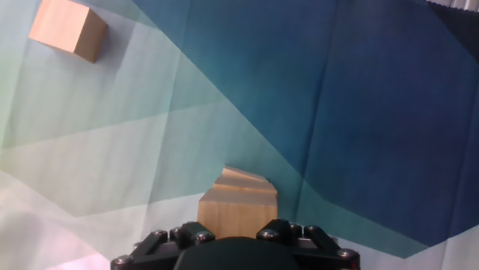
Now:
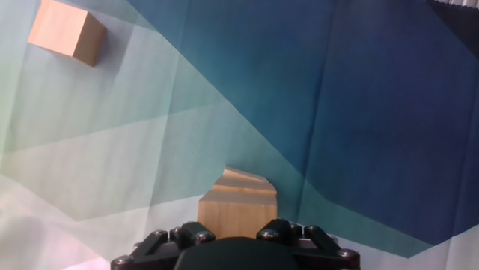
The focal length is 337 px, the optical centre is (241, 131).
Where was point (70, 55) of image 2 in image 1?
[71, 52]
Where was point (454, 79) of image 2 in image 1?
[454, 82]
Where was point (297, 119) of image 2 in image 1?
[297, 119]
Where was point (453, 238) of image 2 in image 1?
[449, 239]
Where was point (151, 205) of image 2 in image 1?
[150, 203]
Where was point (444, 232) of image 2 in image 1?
[441, 234]
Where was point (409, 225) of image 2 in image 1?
[406, 226]
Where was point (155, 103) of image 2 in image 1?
[155, 100]
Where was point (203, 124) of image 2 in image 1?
[203, 122]
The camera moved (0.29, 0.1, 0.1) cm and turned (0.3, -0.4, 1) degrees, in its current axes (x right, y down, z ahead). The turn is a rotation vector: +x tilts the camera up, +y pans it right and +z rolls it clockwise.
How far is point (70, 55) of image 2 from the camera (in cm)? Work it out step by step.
Match in image 1: (71, 52)
Lens distortion: small
Corrected for the turn = (71, 52) rotated by (-0.3, 0.4, -1) degrees = (73, 57)
Shift in x = 73 - 70 = 3 px, too small to triangulate
Depth ≈ 42.2 cm
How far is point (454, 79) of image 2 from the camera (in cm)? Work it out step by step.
Match in image 1: (454, 82)
Lens distortion: small
Corrected for the turn = (454, 82) rotated by (-0.3, 0.4, -1) degrees = (456, 80)
Shift in x = 456 - 454 = 2 px, too small to triangulate
Depth ≈ 48.5 cm
